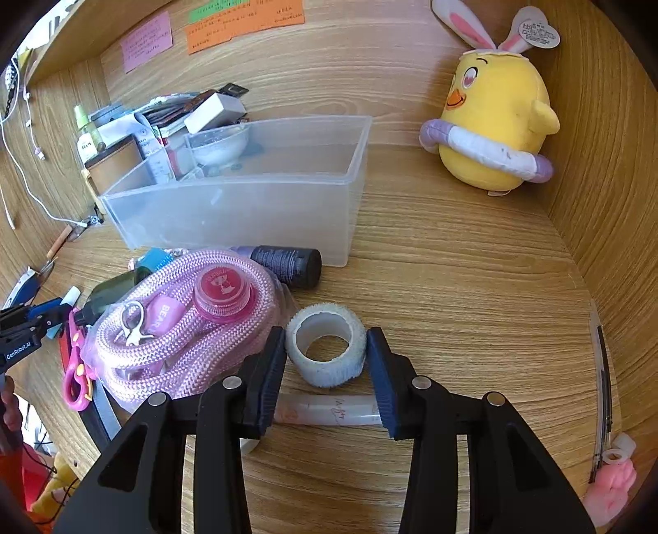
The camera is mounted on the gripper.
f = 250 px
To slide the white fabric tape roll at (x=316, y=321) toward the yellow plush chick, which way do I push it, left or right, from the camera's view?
right
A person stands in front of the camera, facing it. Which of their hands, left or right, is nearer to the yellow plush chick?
left
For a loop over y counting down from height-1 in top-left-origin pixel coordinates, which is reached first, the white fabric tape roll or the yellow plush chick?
the white fabric tape roll
